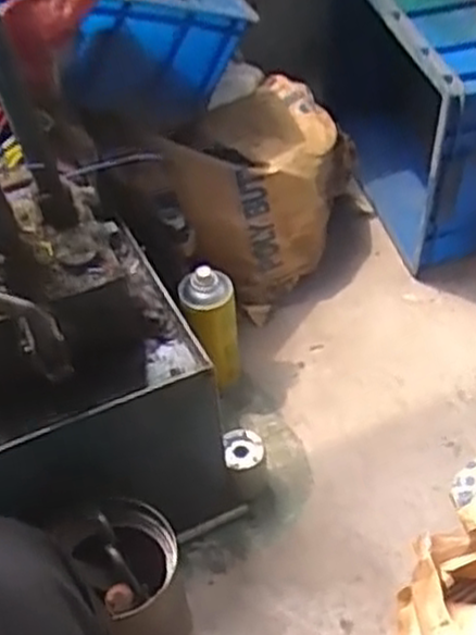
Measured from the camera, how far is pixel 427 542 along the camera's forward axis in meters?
0.748

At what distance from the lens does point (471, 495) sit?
78.5 cm

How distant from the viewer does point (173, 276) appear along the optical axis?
1.002m

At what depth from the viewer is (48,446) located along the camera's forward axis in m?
0.735

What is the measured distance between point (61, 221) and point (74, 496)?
247 millimetres

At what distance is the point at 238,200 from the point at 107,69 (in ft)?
0.731

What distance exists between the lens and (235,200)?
1.093 metres

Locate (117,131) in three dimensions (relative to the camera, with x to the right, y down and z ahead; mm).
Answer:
(-146, -226, 1086)

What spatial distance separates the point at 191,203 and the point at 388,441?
394mm

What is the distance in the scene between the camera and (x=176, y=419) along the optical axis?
0.760 m

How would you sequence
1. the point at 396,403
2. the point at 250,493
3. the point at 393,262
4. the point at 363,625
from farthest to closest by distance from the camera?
the point at 393,262 → the point at 396,403 → the point at 250,493 → the point at 363,625

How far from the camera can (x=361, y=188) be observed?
51.53 inches

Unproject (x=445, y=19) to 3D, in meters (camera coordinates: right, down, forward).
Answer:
(0.263, -0.371, 1.094)

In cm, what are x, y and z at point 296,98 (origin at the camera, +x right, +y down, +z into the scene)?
(8.0, -28.6, 115.4)

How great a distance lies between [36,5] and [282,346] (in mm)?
500

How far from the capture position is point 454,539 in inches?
30.50

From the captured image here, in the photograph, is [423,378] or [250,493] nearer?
[250,493]

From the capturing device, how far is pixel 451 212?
1.114m

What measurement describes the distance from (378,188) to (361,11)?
0.254m

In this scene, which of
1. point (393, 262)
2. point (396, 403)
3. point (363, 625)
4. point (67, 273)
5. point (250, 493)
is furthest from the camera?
point (393, 262)

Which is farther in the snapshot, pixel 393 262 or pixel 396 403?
pixel 393 262

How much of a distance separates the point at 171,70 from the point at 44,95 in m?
0.160

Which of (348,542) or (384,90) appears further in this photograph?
(384,90)
